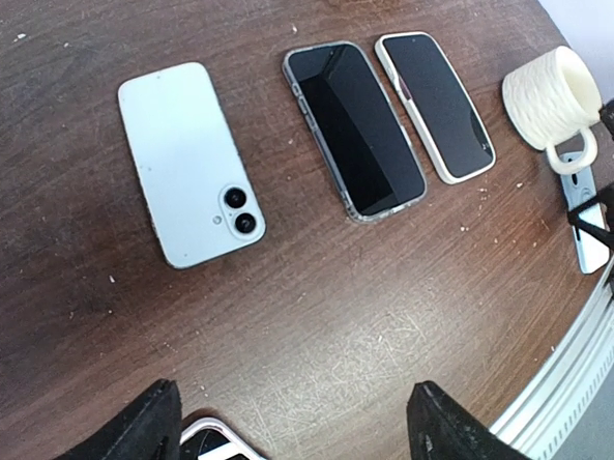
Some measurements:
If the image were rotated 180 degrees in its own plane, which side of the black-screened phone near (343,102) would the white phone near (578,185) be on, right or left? left
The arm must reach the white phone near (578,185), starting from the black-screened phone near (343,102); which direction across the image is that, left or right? right
